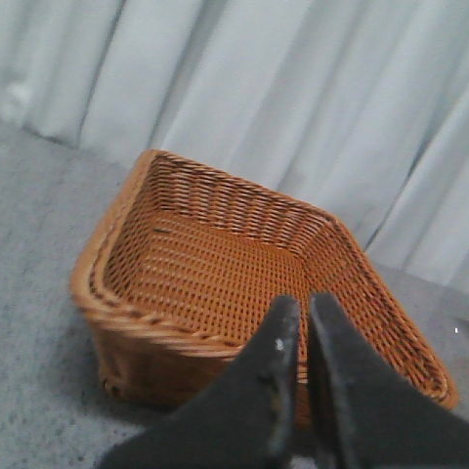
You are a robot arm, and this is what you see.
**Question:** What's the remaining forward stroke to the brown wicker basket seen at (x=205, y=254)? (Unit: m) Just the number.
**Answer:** 0.328

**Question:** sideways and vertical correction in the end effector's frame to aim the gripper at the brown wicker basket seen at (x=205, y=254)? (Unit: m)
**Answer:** left: 0.089, down: 0.128

